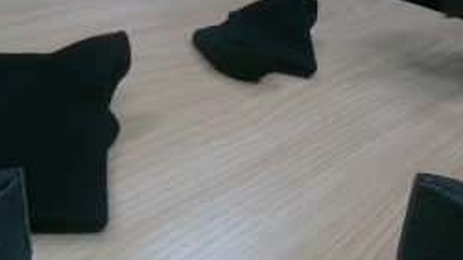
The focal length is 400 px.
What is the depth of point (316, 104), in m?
0.281
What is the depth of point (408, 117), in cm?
27.8
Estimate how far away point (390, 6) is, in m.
0.492
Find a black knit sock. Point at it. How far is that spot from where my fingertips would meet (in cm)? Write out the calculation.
Where the fingertips would meet: at (211, 200), depth ≈ 11.4 cm
Black knit sock: at (253, 47), depth ≈ 30.1 cm
Forward = object depth - fingertip depth = 30.1 - 11.4 = 18.7 cm
Right of the fingertips ≈ 4.8 cm
Down from the fingertips ≈ -10.3 cm
Straight-line distance = √(forward² + right² + down²) = √(18.7² + 4.8² + (-10.3)²) = 21.9 cm
